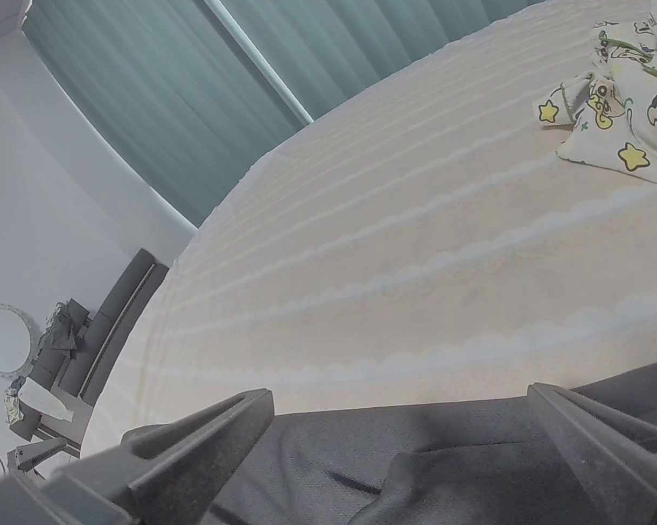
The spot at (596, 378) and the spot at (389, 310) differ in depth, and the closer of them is the spot at (596, 378).
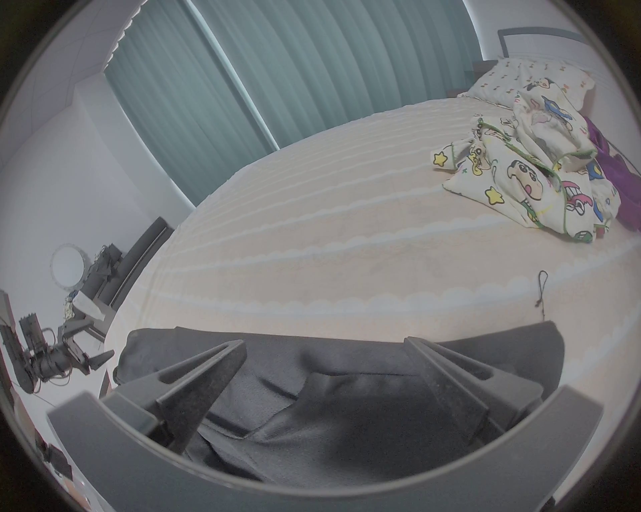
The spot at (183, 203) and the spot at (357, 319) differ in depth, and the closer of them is the spot at (357, 319).
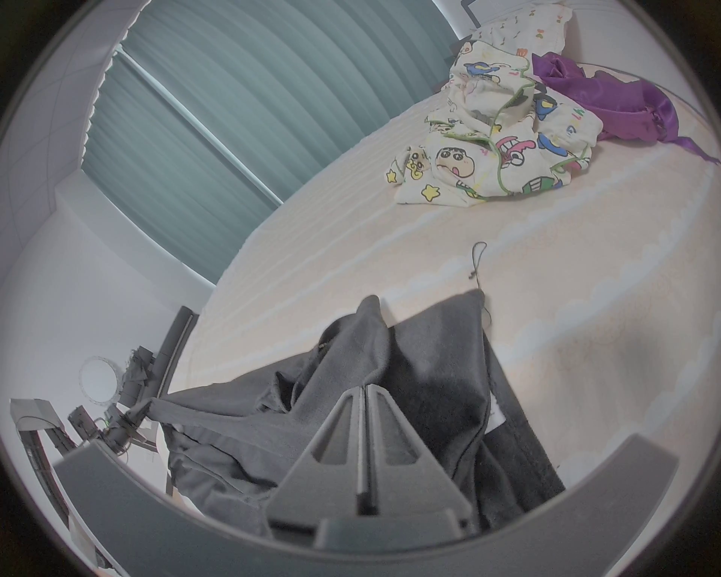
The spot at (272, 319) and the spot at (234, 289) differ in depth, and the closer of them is the spot at (272, 319).
